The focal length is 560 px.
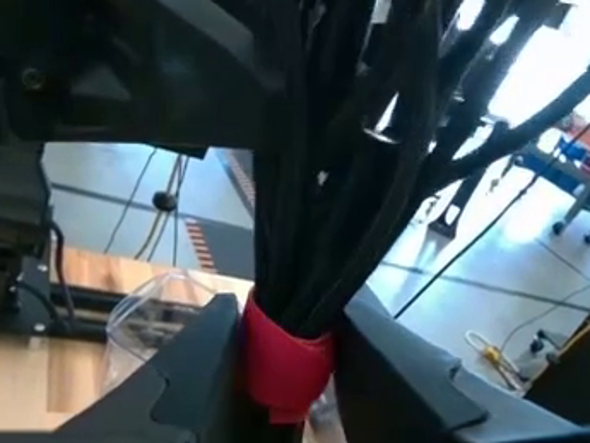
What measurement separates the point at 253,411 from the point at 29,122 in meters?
0.085

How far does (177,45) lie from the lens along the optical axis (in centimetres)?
10.4

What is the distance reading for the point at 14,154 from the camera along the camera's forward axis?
18.42 inches

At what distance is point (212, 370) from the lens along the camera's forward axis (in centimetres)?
7.1

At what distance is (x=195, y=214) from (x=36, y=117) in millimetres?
2768

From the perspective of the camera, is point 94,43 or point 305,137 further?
point 94,43

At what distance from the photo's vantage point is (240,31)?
10.0cm

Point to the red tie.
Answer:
(286,361)

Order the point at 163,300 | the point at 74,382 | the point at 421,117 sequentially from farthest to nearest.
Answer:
the point at 163,300 → the point at 74,382 → the point at 421,117

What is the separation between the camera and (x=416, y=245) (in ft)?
13.354

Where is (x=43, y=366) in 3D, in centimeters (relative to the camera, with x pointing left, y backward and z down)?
(25.0, -52.6, 14.5)

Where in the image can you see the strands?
(380, 130)

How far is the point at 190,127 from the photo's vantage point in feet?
0.360

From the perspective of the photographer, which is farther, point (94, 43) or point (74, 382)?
point (74, 382)

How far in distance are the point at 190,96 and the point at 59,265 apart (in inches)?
23.27

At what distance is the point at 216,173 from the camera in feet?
11.337

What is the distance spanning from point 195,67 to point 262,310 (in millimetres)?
47

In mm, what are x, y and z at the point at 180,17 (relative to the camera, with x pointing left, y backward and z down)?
(22, -102, -38)

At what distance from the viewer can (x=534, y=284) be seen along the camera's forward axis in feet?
14.271
